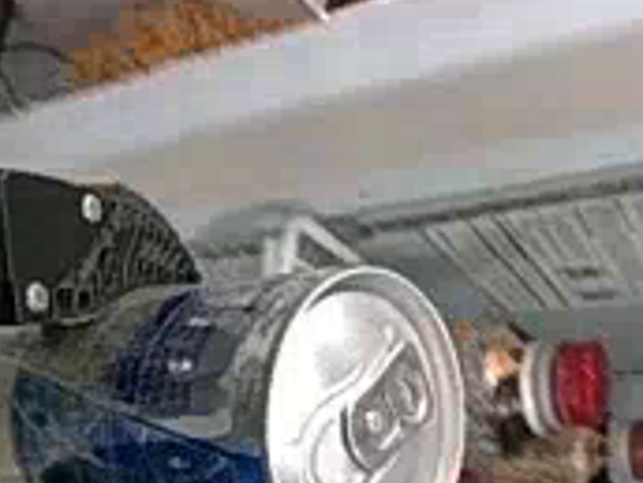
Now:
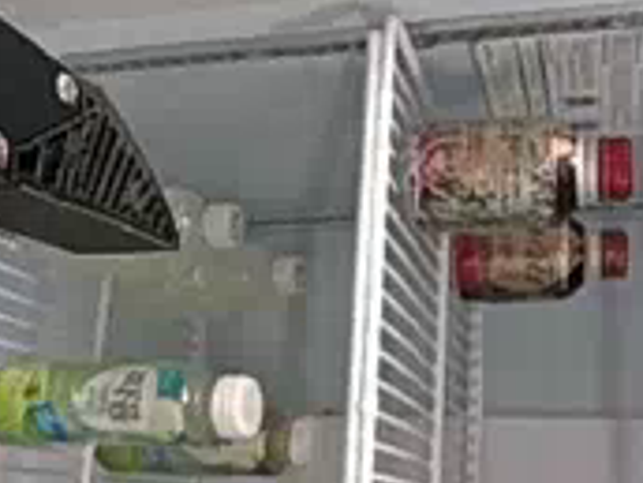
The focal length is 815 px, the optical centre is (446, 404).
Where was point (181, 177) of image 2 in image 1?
hidden
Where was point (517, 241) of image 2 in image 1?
hidden
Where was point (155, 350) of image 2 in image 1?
out of view
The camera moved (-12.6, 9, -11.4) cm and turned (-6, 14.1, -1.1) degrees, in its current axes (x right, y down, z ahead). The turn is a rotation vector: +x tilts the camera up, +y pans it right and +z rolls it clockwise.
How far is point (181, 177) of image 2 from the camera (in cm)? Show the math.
Same point in image 1: hidden, so can't triangulate
Depth by eye ≈ 70.0 cm
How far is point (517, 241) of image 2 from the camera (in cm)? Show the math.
Same point in image 1: hidden, so can't triangulate
Depth by eye ≈ 59.8 cm
